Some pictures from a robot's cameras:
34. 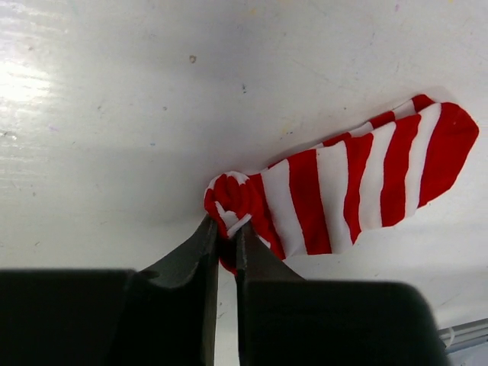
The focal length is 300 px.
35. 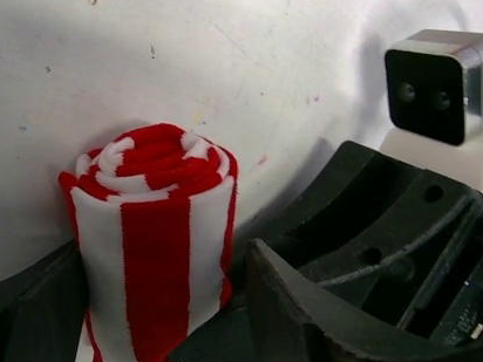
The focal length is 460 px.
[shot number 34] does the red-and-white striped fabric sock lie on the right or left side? Right.
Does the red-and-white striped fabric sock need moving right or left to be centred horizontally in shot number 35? Right.
